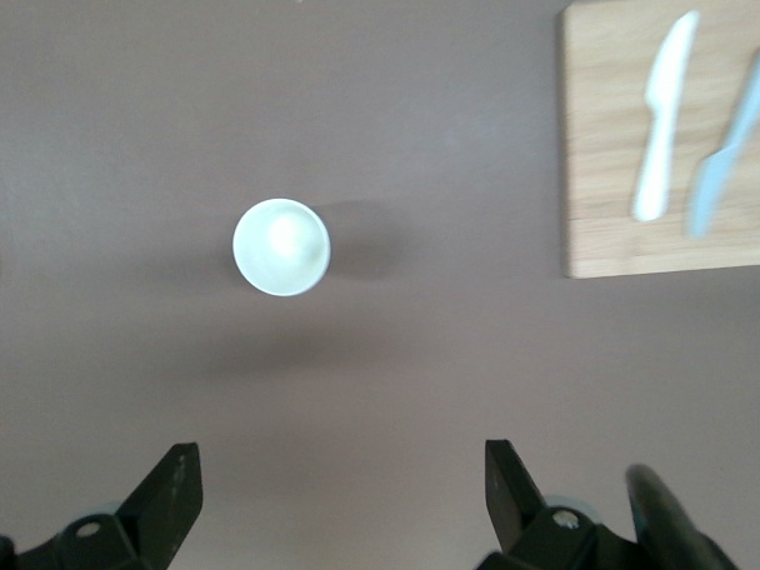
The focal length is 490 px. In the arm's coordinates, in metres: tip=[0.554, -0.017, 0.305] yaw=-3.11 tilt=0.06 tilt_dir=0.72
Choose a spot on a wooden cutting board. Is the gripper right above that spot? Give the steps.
Wooden cutting board: pixel (614, 38)
Spot straight below the gripper: (374, 285)
Error right in the picture ≈ 0.207 m
Error up in the picture ≈ 0.217 m
Picture right, in the arm's axes = (cos(yaw), sin(yaw)) = (cos(-3.11), sin(-3.11)) = (-1.000, -0.032)
Picture up, in the arm's axes = (-sin(yaw), cos(yaw)) = (0.032, -1.000)
Move = error right × picture right + error up × picture up = 0.207 × (-1.000, -0.032) + 0.217 × (0.032, -1.000) = (-0.200, -0.224) m
Target = tip + move = (0.554, -0.017) + (-0.200, -0.224) = (0.354, -0.241) m
Distance to move = √((-0.200)² + (-0.224)²) = 0.300 m
Lined up (within 0.02 m)? 0.300 ≥ 0.02, so no
